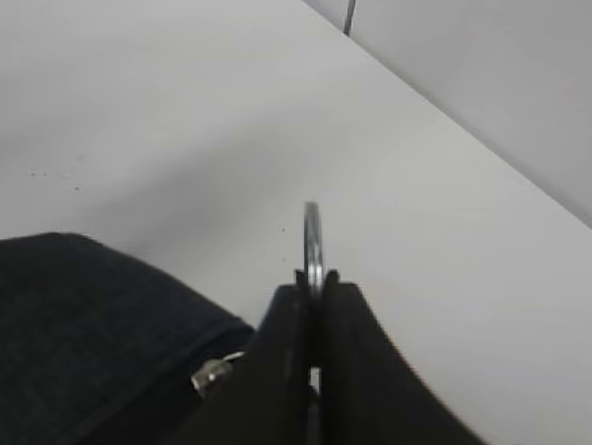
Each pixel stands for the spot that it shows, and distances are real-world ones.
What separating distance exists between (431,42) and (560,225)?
139mm

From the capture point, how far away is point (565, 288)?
0.35 metres

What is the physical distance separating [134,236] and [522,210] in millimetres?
219

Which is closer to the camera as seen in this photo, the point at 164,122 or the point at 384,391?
the point at 384,391

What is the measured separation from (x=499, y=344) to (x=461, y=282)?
0.04 m

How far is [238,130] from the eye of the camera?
0.41 meters

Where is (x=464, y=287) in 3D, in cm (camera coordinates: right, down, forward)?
(8.8, 3.4, 34.6)

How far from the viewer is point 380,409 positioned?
7.9cm

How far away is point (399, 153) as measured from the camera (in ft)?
1.33

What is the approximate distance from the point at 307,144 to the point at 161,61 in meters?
0.12

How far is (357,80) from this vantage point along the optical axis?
17.50 inches

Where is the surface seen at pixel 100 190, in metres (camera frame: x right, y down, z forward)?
(-0.107, -0.018, 0.370)

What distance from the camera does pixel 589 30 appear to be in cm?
32.4

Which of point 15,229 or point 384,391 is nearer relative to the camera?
point 384,391

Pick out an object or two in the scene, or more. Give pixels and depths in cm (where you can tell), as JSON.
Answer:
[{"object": "pale wall", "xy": [562, 50], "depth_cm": 34.3}, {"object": "ring", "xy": [312, 237]}]

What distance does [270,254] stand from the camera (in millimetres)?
351

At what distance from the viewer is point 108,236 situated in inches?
13.84
